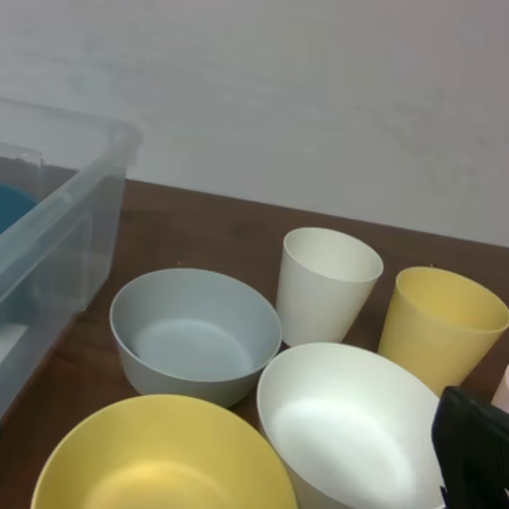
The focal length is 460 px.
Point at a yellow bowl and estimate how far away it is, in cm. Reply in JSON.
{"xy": [163, 453], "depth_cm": 26.2}
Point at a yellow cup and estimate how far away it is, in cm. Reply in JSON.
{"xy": [468, 313], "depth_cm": 34.5}
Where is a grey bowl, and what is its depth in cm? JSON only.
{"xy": [194, 323], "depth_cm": 38.0}
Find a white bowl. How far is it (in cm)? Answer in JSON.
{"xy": [348, 407], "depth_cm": 31.9}
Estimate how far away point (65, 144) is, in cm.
39.3
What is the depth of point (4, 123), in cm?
39.2
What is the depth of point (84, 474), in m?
0.24
